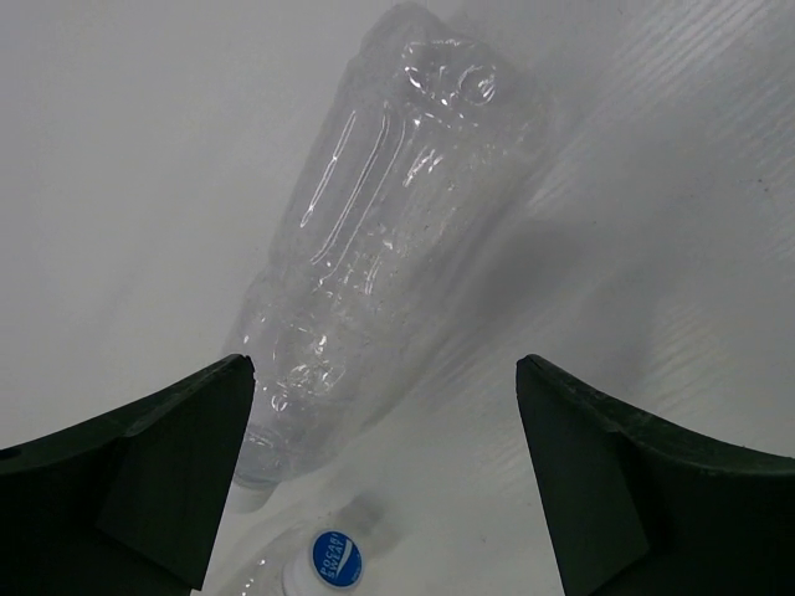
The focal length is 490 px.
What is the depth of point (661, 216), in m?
0.16
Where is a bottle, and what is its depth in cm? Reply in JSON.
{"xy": [429, 143], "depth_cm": 18.6}
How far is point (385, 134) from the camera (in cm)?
19.2
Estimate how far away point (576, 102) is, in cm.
16.4
